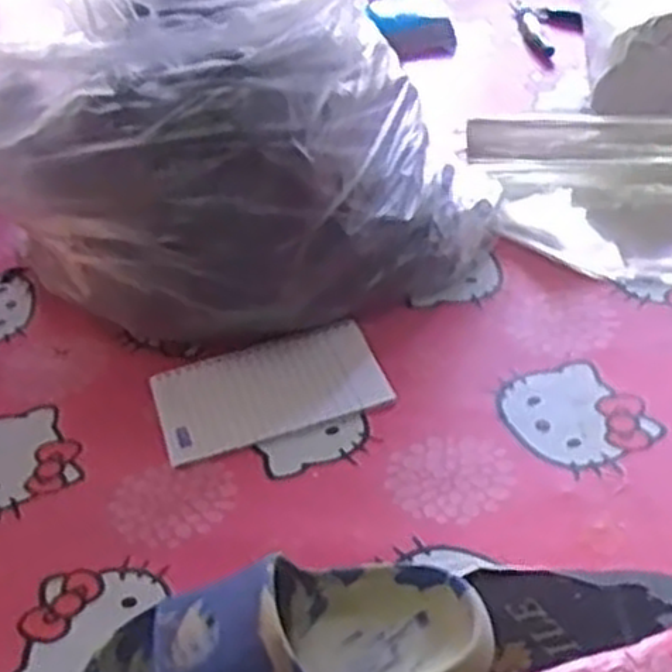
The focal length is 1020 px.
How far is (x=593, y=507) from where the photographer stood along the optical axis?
51.3 cm

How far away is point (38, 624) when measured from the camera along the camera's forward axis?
0.49 m

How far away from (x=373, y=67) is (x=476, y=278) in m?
0.15

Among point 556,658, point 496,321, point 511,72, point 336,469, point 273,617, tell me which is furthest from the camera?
point 511,72

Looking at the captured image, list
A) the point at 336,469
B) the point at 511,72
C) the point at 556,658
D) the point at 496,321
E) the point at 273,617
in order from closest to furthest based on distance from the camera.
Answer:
the point at 273,617 < the point at 556,658 < the point at 336,469 < the point at 496,321 < the point at 511,72

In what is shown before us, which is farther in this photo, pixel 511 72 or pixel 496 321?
pixel 511 72

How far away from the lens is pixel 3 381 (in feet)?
2.12

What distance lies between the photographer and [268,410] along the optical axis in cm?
59.2

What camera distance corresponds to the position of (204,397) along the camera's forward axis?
0.61m

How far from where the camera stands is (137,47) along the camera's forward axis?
0.54 m

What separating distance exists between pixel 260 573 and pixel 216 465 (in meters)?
0.15

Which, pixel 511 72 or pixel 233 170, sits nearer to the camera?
pixel 233 170

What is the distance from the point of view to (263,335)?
0.64 m

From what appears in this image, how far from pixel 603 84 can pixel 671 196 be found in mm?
110

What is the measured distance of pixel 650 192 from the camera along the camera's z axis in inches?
30.48

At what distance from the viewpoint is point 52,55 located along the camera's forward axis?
1.813ft

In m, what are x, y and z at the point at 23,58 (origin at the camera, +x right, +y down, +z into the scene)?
(-0.174, -0.154, 0.566)

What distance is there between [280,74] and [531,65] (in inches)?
16.02

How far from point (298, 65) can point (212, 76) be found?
0.06m

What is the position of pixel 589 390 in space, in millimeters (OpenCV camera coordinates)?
(143, 31, 579)

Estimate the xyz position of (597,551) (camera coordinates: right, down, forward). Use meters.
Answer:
(0.126, 0.103, 0.492)

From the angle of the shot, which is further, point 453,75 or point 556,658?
point 453,75

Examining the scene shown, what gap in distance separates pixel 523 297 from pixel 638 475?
0.16 metres
